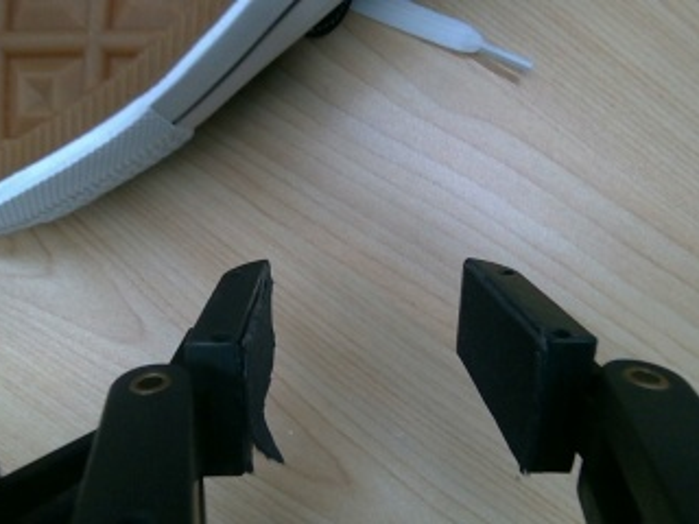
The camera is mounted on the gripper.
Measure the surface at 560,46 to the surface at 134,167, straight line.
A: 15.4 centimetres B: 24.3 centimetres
A: 15.4 centimetres

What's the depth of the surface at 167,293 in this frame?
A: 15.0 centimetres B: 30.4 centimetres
A: 15.0 centimetres

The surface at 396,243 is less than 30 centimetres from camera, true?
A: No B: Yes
B: Yes

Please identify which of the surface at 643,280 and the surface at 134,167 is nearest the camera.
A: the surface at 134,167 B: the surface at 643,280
A: the surface at 134,167

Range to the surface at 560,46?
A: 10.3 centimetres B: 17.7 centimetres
B: 17.7 centimetres

